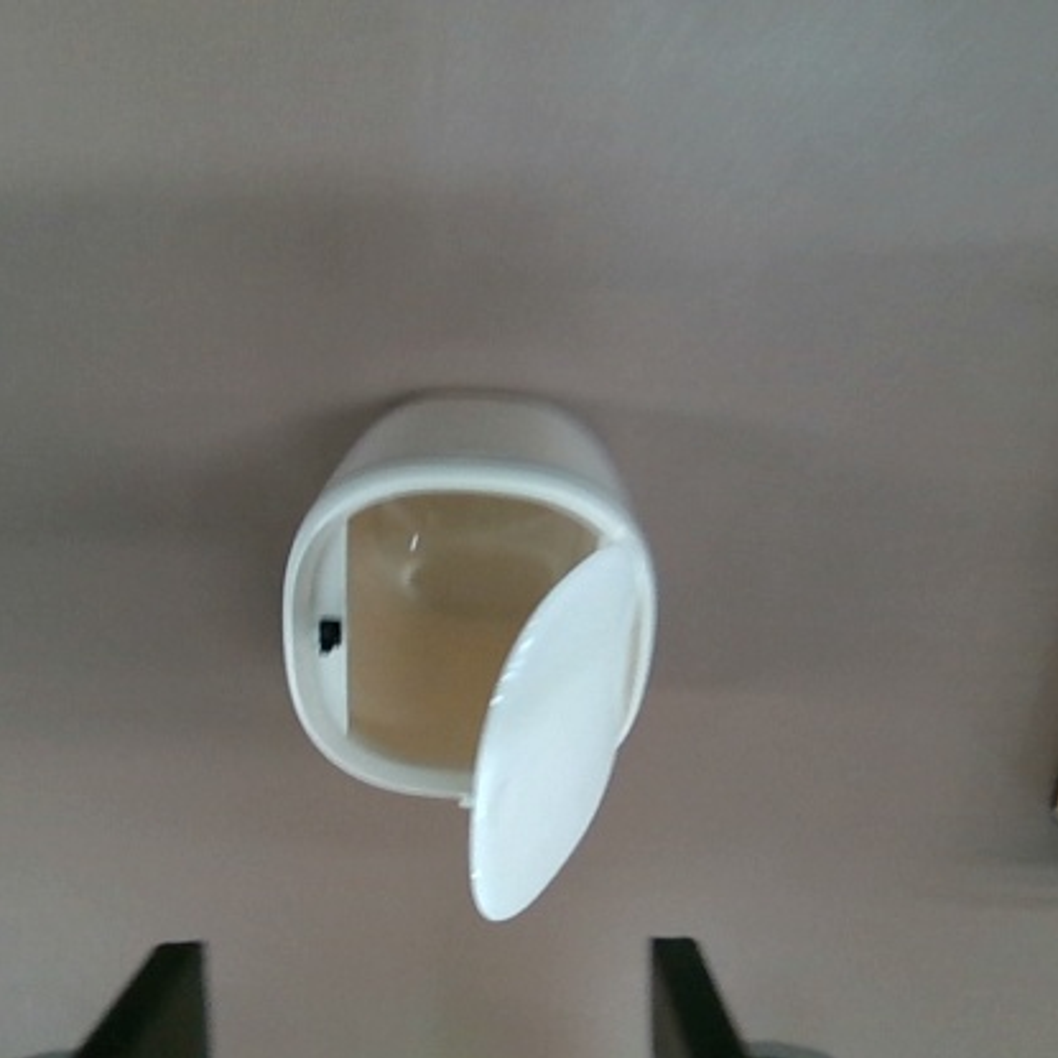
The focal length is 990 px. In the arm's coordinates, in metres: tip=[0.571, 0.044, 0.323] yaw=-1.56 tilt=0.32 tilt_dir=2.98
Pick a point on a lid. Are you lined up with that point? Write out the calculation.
Lid: pixel (557, 730)
Where the gripper would land: (518, 418)
Error right in the image ≈ 0.018 m
Error up in the image ≈ -0.061 m
Image right, in the arm's axes = (cos(yaw), sin(yaw)) = (cos(-1.56), sin(-1.56)) = (0.011, -1.000)
Image up, in the arm's axes = (-sin(yaw), cos(yaw)) = (1.000, 0.011)
Move = error right · image right + error up · image up = 0.018 · (0.011, -1.000) + (-0.061) · (1.000, 0.011) = (-0.061, -0.019) m
New position = tip + move = (0.571, 0.044) + (-0.061, -0.019) = (0.510, 0.025) m
Length of the move = √((-0.061)² + (-0.019)²) = 0.064 m
Lined up (within 0.02 m)? 0.064 ≥ 0.02, so no
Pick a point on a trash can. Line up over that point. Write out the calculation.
Trash can: pixel (449, 595)
Where the gripper would land: (518, 418)
Error right in the image ≈ -0.035 m
Error up in the image ≈ -0.089 m
Image right, in the arm's axes = (cos(yaw), sin(yaw)) = (cos(-1.56), sin(-1.56)) = (0.011, -1.000)
Image up, in the arm's axes = (-sin(yaw), cos(yaw)) = (1.000, 0.011)
Move = error right · image right + error up · image up = -0.035 · (0.011, -1.000) + (-0.089) · (1.000, 0.011) = (-0.089, 0.034) m
New position = tip + move = (0.571, 0.044) + (-0.089, 0.034) = (0.482, 0.078) m
Length of the move = √((-0.089)² + 0.034²) = 0.095 m
Lined up before moving (within 0.02 m)? 0.095 ≥ 0.02, so no
